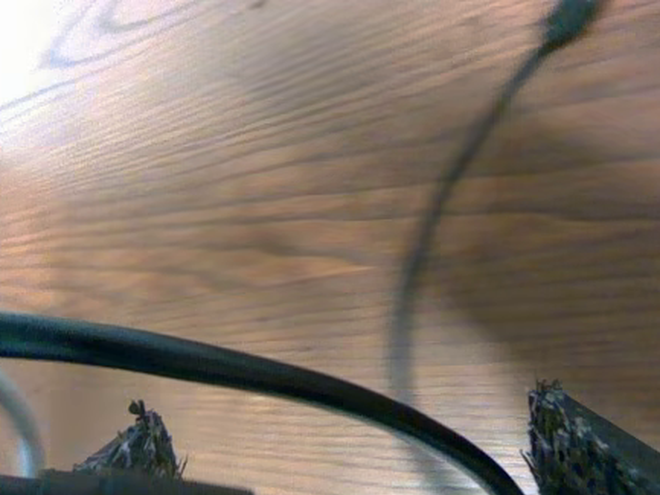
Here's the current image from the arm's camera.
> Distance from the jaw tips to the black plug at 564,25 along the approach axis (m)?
0.137 m
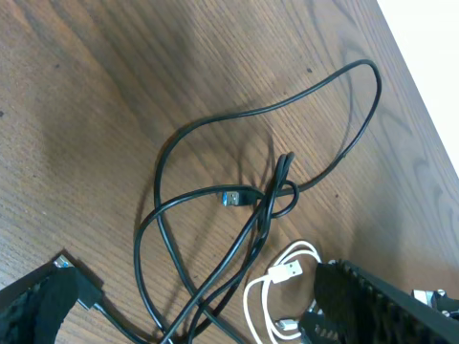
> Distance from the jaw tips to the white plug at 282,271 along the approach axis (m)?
0.164 m
